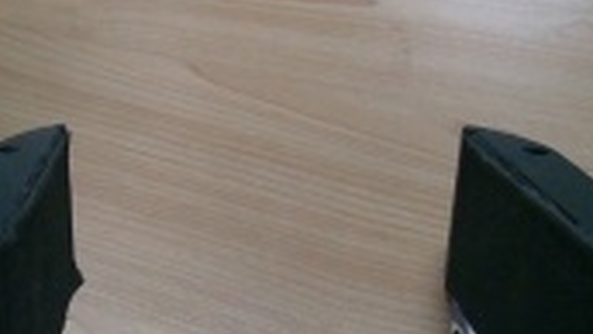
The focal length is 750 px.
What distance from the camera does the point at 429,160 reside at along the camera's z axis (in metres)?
0.241

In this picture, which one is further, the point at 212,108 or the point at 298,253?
the point at 212,108

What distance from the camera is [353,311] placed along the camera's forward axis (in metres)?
0.207

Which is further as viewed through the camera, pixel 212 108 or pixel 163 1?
pixel 163 1

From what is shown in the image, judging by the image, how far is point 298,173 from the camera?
235mm

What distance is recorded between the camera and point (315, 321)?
0.204 meters

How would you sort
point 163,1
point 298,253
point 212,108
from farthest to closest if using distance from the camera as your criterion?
point 163,1
point 212,108
point 298,253

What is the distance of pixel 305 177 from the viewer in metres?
0.233

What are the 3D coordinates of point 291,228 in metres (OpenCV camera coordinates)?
(-0.002, 0.018, 0.222)

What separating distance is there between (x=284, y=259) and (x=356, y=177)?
1.47 inches

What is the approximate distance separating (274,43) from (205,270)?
0.096 metres

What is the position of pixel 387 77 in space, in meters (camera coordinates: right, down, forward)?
(0.030, -0.031, 0.262)

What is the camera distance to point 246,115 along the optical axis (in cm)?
24.8

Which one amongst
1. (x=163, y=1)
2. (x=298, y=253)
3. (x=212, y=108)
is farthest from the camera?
(x=163, y=1)

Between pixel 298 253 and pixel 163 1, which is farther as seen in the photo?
pixel 163 1

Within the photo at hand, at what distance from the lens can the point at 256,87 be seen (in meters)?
0.256

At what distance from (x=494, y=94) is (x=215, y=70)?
9.4 cm

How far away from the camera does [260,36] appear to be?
272 mm

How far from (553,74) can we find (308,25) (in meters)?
0.085

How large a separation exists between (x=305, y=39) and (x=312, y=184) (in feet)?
0.213

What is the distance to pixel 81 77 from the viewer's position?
0.836 ft

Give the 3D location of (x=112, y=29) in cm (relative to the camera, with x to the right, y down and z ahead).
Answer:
(-6.9, -5.1, 27.1)

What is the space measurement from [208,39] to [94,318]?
114mm
